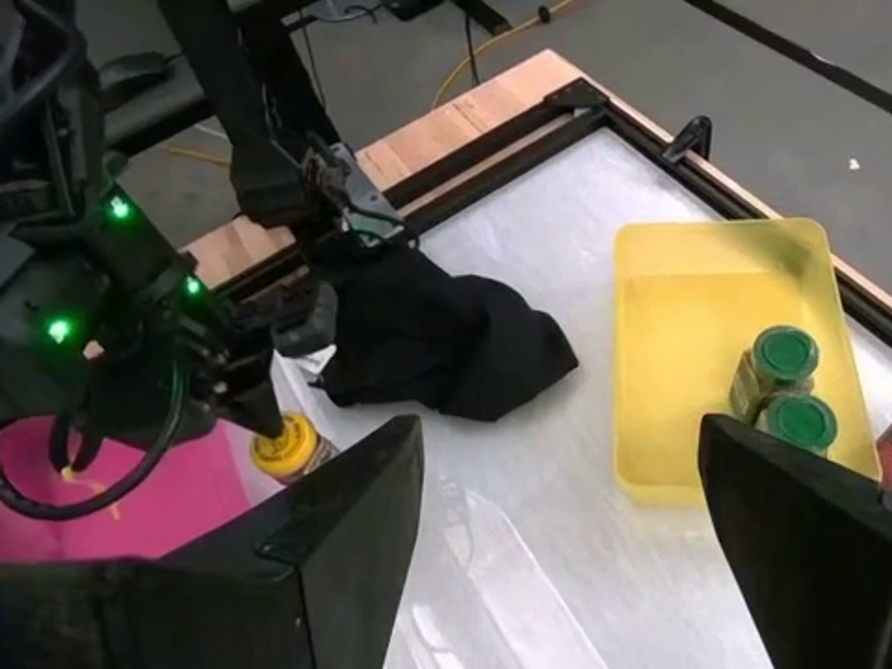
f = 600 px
If I want to set a napkin beside the green-lidded jar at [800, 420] on the side facing the yellow lid, which side of the green-lidded jar is that in the image, right or left?
left
If a divider were set up midway between the green-lidded jar and the yellow lid, which compartment would the yellow lid end up in, from the camera's view: right or left?
left
